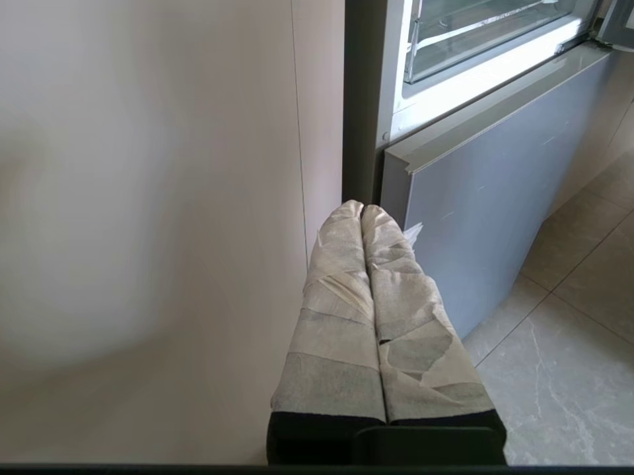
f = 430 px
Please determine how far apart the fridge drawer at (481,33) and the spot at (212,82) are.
450mm.
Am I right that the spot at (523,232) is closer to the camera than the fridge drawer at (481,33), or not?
No.
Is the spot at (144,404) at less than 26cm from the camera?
No.
